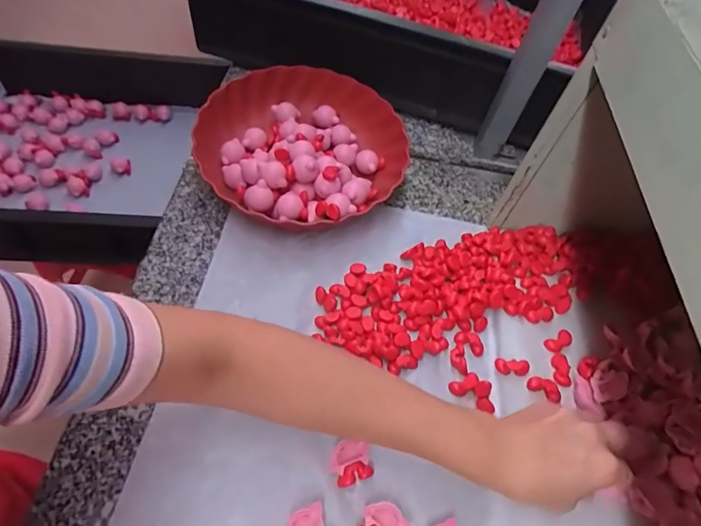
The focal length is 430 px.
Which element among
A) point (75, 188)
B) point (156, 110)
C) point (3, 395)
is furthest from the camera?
point (156, 110)

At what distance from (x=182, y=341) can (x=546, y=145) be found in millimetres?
359

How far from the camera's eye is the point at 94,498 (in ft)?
1.099

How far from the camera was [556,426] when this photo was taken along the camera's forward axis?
1.037 ft

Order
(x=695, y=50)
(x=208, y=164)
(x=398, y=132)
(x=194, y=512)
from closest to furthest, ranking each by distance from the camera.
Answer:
1. (x=695, y=50)
2. (x=194, y=512)
3. (x=208, y=164)
4. (x=398, y=132)

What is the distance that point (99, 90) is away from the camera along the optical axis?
921 mm

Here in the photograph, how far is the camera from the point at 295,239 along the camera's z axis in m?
0.479

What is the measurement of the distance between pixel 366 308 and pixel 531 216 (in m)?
0.220

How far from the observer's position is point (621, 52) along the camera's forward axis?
30.7cm

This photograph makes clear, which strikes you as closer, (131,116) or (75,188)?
(75,188)

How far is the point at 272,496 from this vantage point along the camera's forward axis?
0.349 meters

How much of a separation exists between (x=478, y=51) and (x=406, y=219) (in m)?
0.213

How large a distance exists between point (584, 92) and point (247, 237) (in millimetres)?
348

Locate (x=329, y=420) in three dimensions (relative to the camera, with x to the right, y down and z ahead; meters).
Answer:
(-0.015, 0.113, 0.309)

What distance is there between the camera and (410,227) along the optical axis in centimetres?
50.8

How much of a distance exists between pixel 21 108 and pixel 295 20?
0.648m

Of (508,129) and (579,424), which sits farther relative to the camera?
(508,129)

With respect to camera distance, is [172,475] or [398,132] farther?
[398,132]

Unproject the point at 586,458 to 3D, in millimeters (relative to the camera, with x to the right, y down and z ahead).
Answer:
(164, 135, 298)

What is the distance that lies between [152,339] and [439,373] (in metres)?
0.275

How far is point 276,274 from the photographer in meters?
0.452

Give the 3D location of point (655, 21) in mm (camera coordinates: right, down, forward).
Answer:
(193, -153, 272)

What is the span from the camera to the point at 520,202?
0.473m
